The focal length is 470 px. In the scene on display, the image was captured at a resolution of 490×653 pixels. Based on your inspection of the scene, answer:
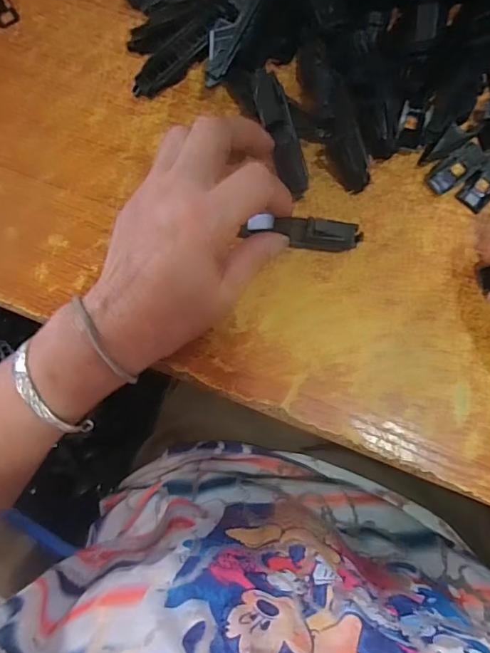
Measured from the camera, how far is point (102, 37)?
33.9 centimetres

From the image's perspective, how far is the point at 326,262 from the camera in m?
0.305

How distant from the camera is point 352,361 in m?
0.293

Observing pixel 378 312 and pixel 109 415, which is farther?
pixel 109 415

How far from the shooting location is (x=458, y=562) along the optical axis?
31.2 cm

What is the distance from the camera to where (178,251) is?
23.4cm

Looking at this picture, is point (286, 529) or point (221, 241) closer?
point (221, 241)

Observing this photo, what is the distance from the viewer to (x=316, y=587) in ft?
0.786

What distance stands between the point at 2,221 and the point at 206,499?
0.254 metres

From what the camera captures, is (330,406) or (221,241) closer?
(221,241)

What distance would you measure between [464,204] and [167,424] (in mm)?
312

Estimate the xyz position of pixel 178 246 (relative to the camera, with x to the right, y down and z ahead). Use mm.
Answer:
(-33, -40, 234)

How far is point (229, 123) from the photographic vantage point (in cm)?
25.6

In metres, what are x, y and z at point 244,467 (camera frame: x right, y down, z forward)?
(0.000, 0.125, 0.410)

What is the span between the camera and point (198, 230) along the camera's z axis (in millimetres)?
234

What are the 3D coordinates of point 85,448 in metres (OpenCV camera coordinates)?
(-0.226, 0.174, 0.656)

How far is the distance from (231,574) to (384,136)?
10.81 inches

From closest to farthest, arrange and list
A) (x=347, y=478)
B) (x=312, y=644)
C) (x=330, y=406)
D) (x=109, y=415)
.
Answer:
(x=312, y=644), (x=330, y=406), (x=347, y=478), (x=109, y=415)

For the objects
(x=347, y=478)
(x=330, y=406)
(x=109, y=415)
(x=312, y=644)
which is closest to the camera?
(x=312, y=644)

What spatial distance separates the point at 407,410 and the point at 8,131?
330mm

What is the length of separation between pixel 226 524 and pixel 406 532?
135 mm

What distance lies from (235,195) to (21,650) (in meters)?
0.245

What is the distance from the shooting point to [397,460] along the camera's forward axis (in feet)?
0.923
